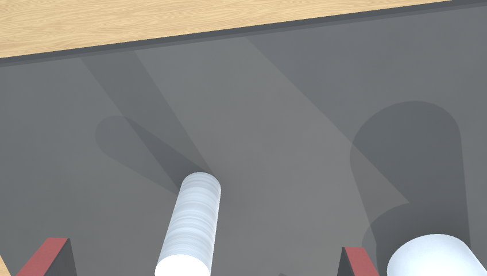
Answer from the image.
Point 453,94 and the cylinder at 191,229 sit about 0.194 meters from each other.
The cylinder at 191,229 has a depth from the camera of 0.219 meters.
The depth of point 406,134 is 0.263 meters.
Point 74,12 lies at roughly 0.862 meters from the camera.
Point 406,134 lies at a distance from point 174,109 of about 0.166 meters.
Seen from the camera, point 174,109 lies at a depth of 0.258 meters.
